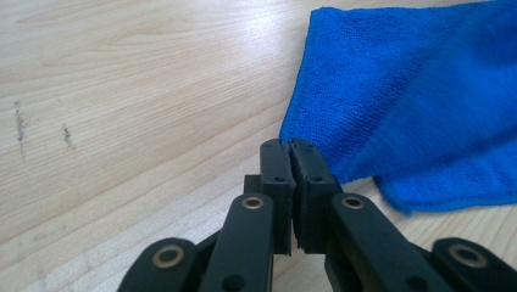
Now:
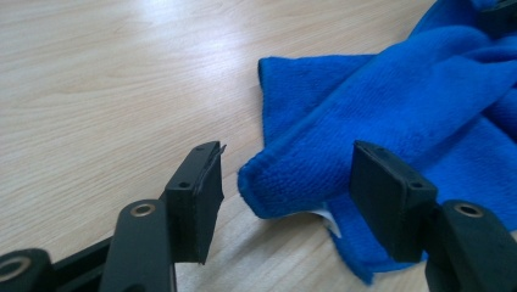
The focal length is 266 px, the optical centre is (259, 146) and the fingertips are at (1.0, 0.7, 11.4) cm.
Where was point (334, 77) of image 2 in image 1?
[386, 29]
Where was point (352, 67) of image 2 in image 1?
[410, 22]
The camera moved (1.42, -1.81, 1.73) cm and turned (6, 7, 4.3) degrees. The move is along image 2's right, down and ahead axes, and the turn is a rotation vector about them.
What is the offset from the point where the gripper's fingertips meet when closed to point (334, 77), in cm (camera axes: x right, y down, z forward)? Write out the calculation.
In image 1: (386, 29)
Lens distortion: small
Corrected for the turn = (386, 29) rotated by (-6, -7, -4.3) degrees = (337, 58)
Shift in y = 58 − 77 = -19 px
Pixels from centre = 58 − 146 = -88 px
Depth = (focal length × move down − pixels from centre × move ahead) / shift = (266 × (-1.81) − (-88) × 1.73) / (-19) = (-481.46 − (-152.24)) / (-19) = -329.22 / (-19) = 17.3 cm
Right of the camera = (x − centre x) × depth / focal length = (334 − 259) × 17.3 / 266 = 4.9 cm
Down from the camera = (y − centre y) × depth / focal length = (77 − 146) × 17.3 / 266 = -4.5 cm
From the fingertips = (right, down, depth) − fingertips = (4.9, -4.5, 17.3) − (1.0, 0.7, 11.4) = (3.9, -5.2, 5.9) cm
Between the fingers? no
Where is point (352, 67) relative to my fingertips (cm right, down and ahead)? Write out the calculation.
In image 1: (410, 22)
Lens distortion: small, but the shift is too small to rely on once the turn is undone
Depth by eye ≈ 17.5 cm
Right of the camera = (x − centre x) × depth / focal length = (352 − 259) × 17.5 / 266 = 6.1 cm
Down from the camera = (y − centre y) × depth / focal length = (67 − 146) × 17.5 / 266 = -5.2 cm
From the fingertips = (right, down, depth) − fingertips = (6.1, -5.2, 17.5) − (1.0, 0.7, 11.4) = (5.1, -5.9, 6.1) cm
Between the fingers? no
